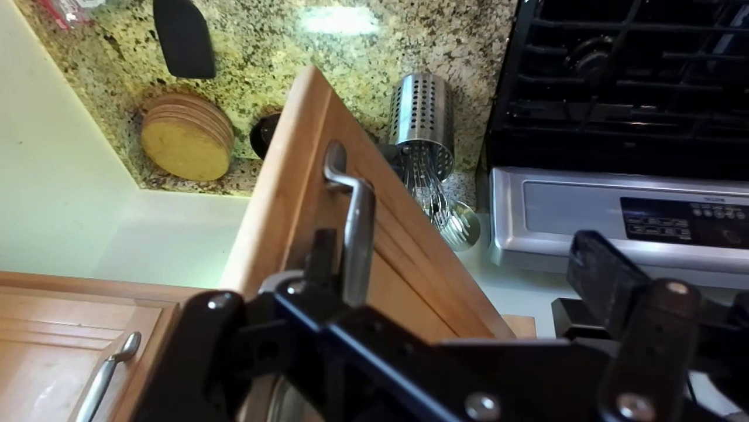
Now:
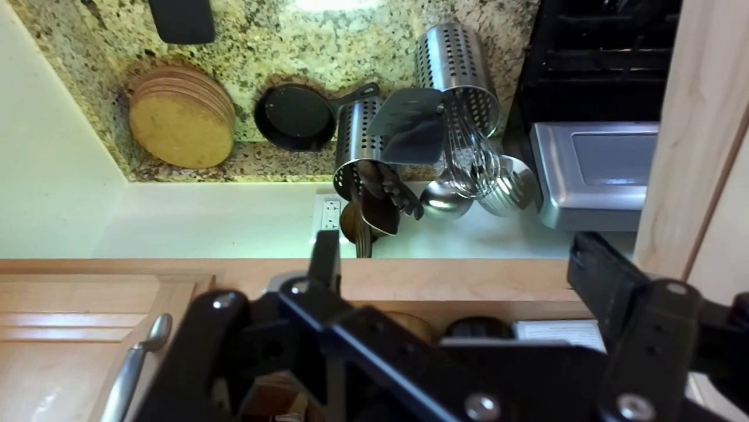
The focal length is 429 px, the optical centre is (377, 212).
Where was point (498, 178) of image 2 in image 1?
[450, 217]
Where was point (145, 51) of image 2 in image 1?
[157, 80]
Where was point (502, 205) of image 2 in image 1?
[453, 241]
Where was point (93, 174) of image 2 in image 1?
[108, 183]
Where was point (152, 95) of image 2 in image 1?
[160, 120]
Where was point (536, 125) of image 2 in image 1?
[494, 170]
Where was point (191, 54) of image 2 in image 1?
[196, 84]
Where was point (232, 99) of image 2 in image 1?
[231, 122]
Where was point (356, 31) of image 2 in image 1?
[339, 74]
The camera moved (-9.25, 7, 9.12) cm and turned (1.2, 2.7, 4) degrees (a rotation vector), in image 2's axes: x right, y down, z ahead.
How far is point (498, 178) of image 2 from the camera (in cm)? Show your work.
In image 1: (450, 217)
Lens distortion: small
Without the rotation = (450, 217) rotated by (-1.2, -2.7, -4) degrees = (430, 222)
Parallax in x = 430 - 498 = -68 px
Pixels from centre = 430 - 377 = 53 px
Depth = (focal length × move right - pixels from centre × move ahead) / parallax = (429 × (-9.25) - 53 × 9.12) / (-68) = (-3968.25 - 483.36) / (-68) = -4451.61 / (-68) = 65.5 cm
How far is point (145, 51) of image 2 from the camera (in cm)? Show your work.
In image 1: (157, 80)
Lens distortion: small
Without the rotation = (157, 80) rotated by (-1.2, -2.7, -4) degrees = (124, 103)
Parallax in y = 103 - 51 = 52 px
Pixels from centre = 103 - 212 = -109 px
Depth = (focal length × move down - pixels from centre × move ahead) / parallax = (429 × 7 - (-109) × 9.12) / 52 = (3003 - (-994.08)) / 52 = 3997.08 / 52 = 76.9 cm
